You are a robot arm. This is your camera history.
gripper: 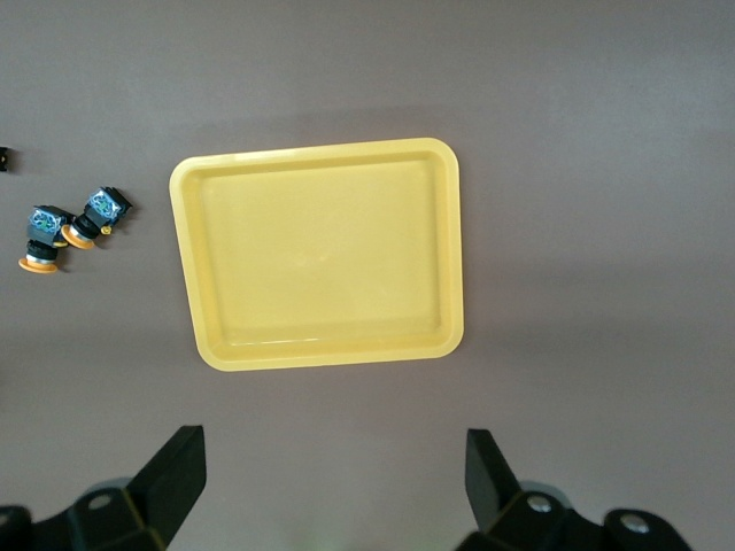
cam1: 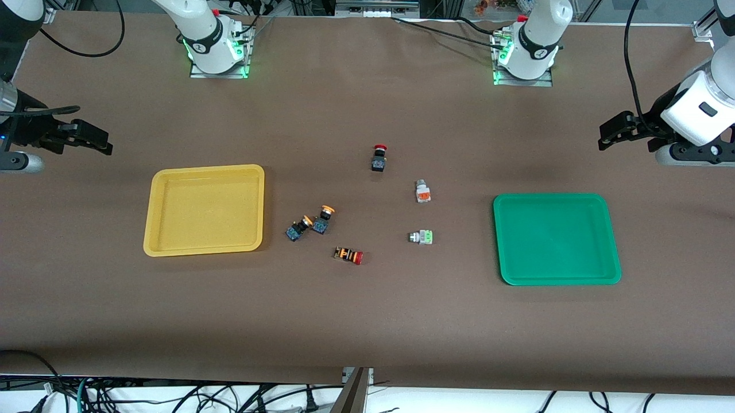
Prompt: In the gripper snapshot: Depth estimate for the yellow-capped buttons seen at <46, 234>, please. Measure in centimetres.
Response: 52.7

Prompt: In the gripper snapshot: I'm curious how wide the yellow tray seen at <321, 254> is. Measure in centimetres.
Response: 33.4

